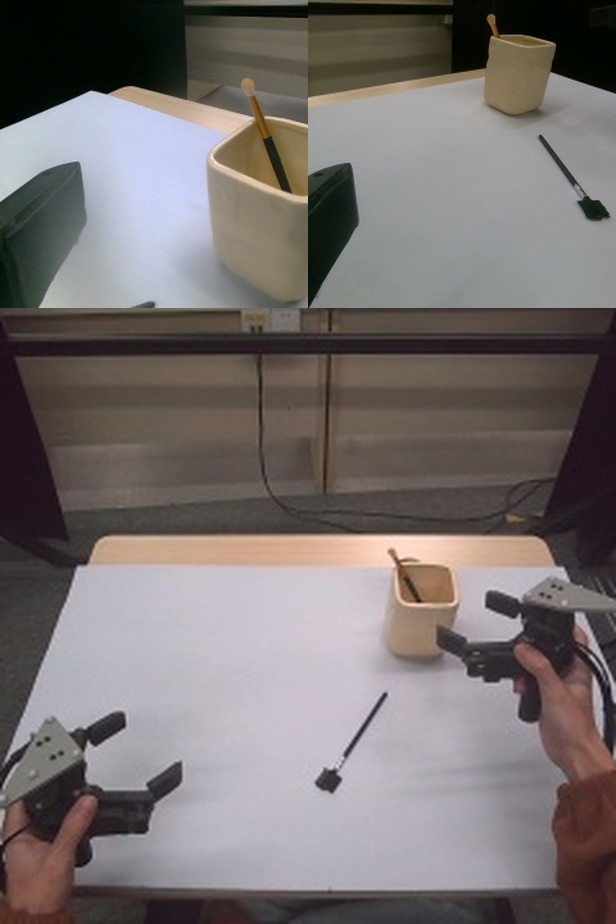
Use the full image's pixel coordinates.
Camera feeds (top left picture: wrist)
Say the depth of pixel (217, 115). Tell me briefly.
=> About 20.2 inches from the camera.
Estimate depth: the cup at (277, 212). Tell me briefly.
=> Estimated at 6.0 inches.
Work out which of pixel (258, 69) and pixel (103, 172) is closer to the camera. Tell me briefly.
=> Pixel (103, 172), I think.
Kindly provide the distance between pixel (307, 90) and the cup at (277, 212). Tell me briefly.
=> My estimate is 55.0 inches.
